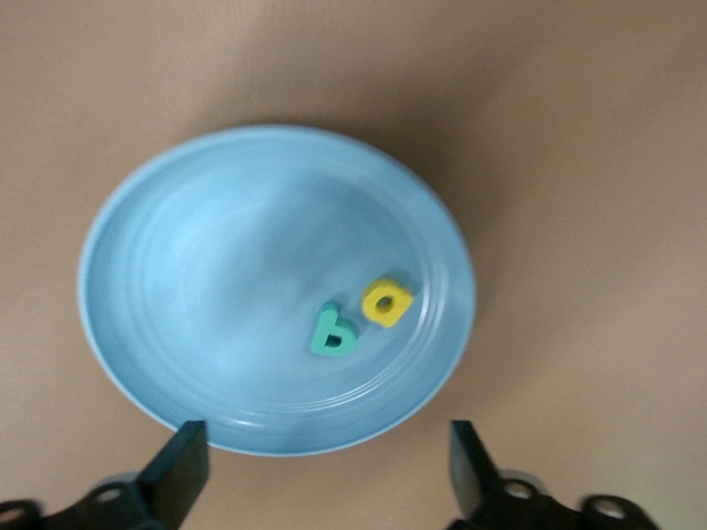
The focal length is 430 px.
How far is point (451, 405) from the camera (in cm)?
28.9
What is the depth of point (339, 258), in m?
0.226
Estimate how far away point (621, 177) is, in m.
0.228
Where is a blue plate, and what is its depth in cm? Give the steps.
Location: (166, 287)
Opposite edges: (78, 292), (475, 292)
Size in the image = 475 - 78 = 397 px
True size ≈ 19.4 cm
Distance = focal length · true size / size in the image = 430 · 19.4 / 397 = 21.0 cm
